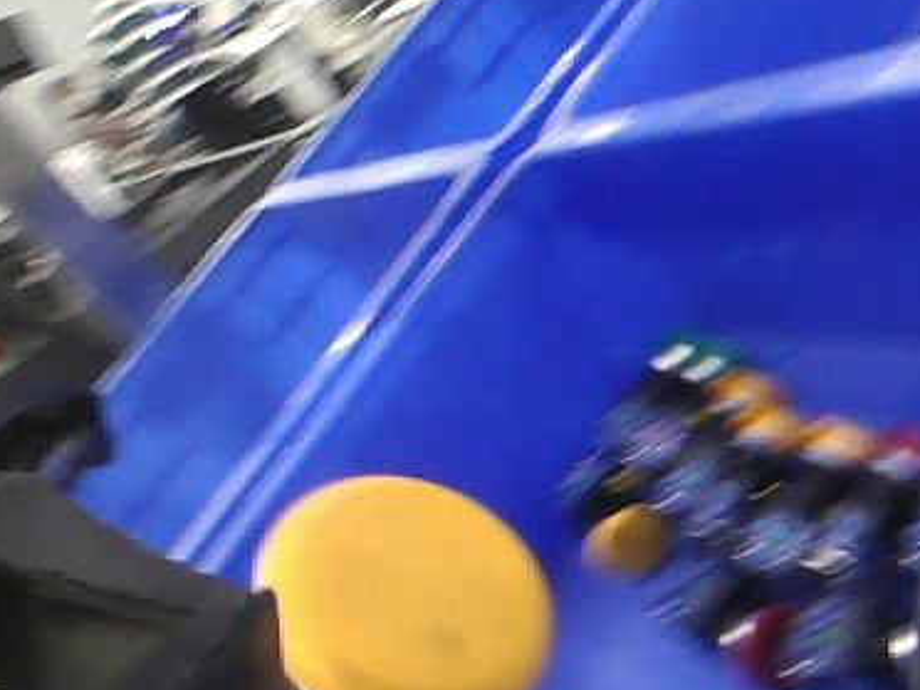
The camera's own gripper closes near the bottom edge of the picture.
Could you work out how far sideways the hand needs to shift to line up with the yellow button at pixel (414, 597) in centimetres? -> 2.3 cm left
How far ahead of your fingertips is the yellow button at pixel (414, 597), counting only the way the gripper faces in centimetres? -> 3.4 cm
